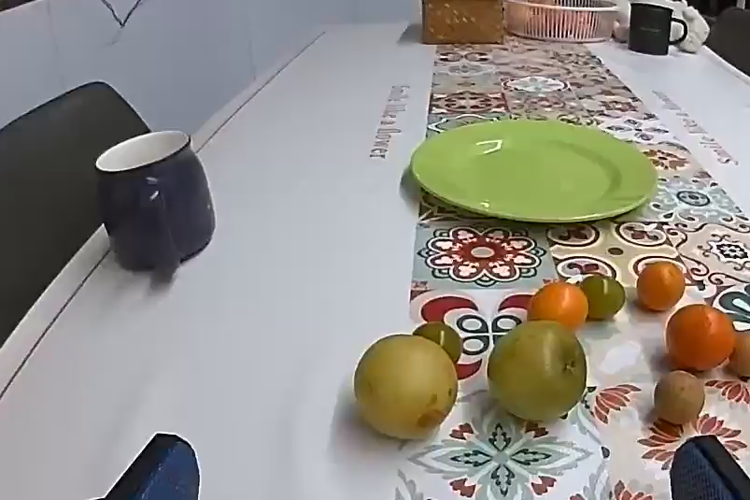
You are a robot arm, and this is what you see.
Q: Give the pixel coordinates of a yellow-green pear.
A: (x=406, y=387)
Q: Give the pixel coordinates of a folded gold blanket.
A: not visible
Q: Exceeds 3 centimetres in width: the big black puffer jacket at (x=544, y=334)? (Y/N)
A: no big black puffer jacket in this image
